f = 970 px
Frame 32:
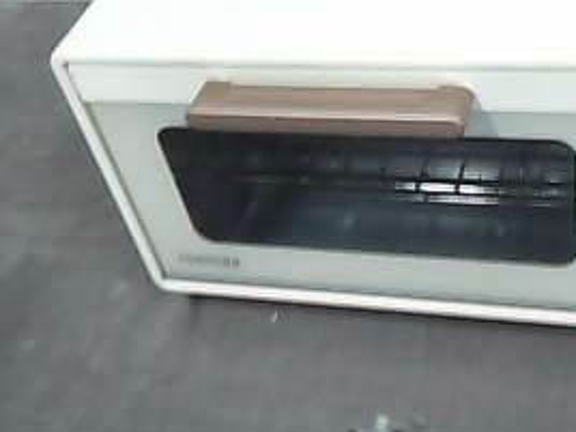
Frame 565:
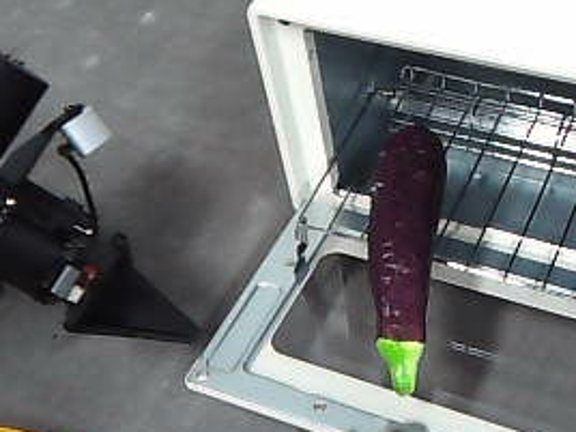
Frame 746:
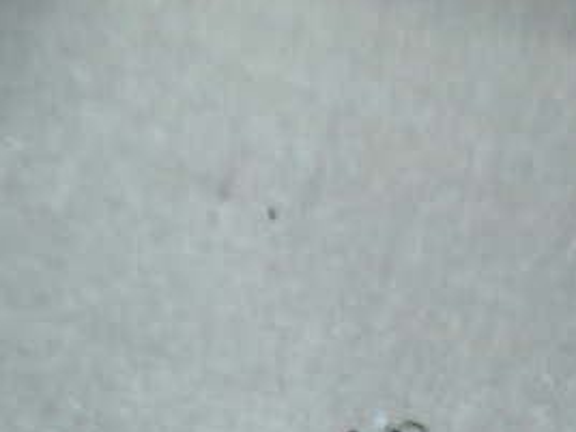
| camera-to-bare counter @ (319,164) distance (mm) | 433 |
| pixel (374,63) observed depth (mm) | 439 |
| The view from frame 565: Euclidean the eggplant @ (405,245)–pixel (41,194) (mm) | 215 |
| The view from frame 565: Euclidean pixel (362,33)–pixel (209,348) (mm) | 227 |
